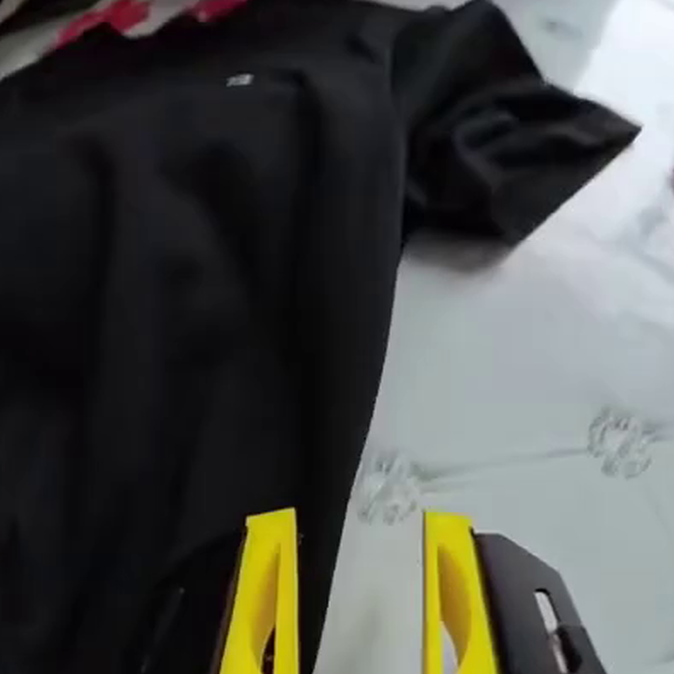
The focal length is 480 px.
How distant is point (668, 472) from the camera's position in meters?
0.20

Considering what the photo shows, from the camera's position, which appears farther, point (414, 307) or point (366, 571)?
point (414, 307)

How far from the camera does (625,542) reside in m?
0.19

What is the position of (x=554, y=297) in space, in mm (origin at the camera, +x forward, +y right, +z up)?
(249, 113, 27)

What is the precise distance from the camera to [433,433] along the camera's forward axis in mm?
222

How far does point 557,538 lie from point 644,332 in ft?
0.40

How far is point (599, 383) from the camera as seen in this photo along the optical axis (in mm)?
224

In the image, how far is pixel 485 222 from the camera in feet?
0.86

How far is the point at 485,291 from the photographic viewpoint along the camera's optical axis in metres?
0.25

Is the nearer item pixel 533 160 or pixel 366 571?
pixel 366 571

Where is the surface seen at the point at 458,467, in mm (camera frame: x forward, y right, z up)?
(214, 57, -57)

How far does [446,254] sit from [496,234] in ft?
0.10

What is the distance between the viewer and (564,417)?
21.8 cm

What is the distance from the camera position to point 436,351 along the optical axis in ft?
0.79

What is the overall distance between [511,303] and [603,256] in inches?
2.67

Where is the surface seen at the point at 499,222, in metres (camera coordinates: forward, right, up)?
(0.263, 0.086, 0.067)

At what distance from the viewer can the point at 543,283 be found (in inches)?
9.96

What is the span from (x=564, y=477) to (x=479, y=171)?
167 mm

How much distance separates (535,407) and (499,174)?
0.14 metres

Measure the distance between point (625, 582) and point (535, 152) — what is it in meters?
0.24
